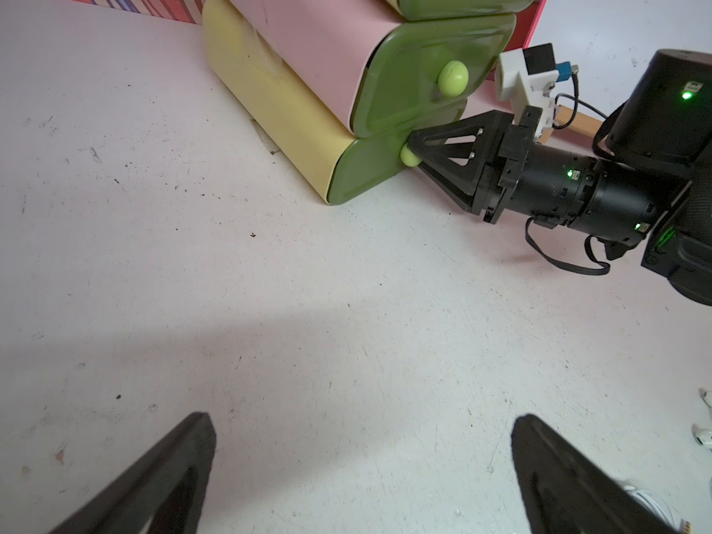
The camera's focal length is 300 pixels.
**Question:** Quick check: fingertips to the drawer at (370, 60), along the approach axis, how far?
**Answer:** 14.2 centimetres

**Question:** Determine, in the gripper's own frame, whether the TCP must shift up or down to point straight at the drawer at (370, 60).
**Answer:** up

